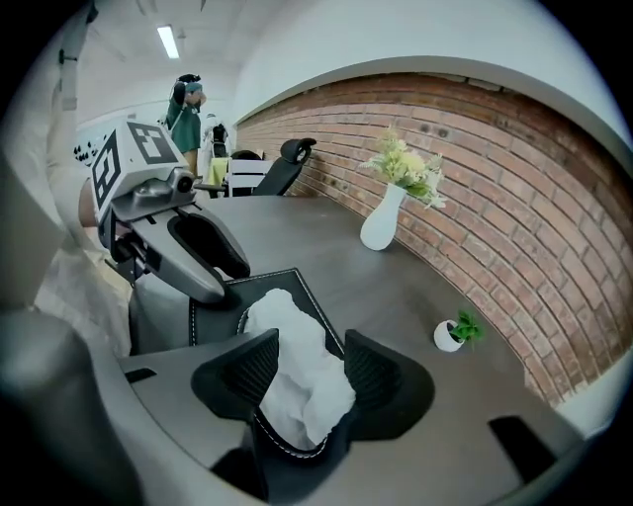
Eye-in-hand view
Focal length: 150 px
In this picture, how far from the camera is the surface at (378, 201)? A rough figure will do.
Close to 0.59 m.
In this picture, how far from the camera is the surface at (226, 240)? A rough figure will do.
Close to 0.15 m.
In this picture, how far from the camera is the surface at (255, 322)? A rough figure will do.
Close to 0.11 m.
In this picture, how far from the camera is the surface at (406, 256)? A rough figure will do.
Close to 0.47 m.
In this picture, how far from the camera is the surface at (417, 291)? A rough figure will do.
Close to 0.34 m.
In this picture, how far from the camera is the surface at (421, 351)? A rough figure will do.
Close to 0.21 m.
